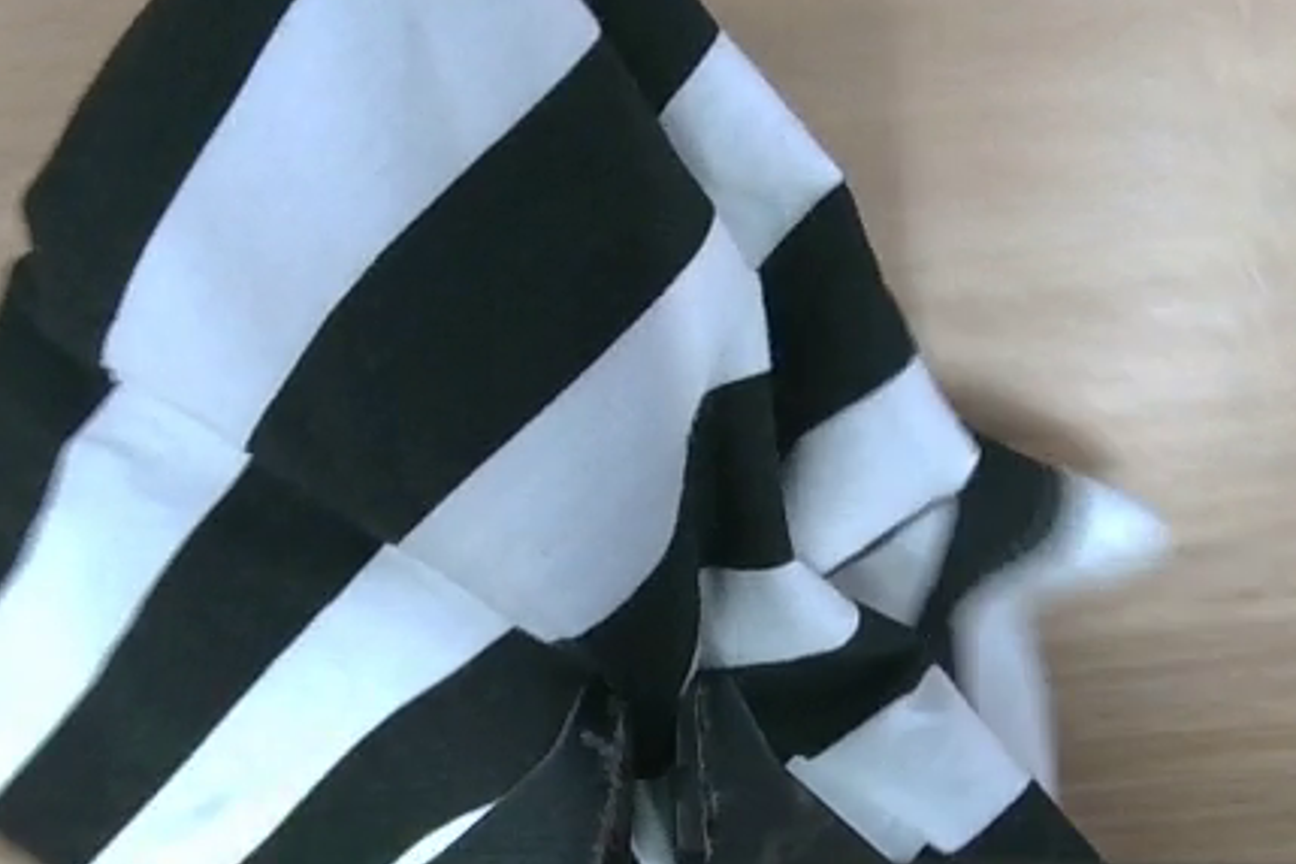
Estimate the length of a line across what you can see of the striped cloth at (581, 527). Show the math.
Actual size ~ 17.7 cm
Edges: (35, 184), (1089, 846)
Size in pixels = sqrt((1089 - 35)**2 + (846 - 184)**2) = 1245 px
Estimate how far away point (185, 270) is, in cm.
15.4
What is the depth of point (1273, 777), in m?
0.212
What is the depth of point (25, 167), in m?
0.166
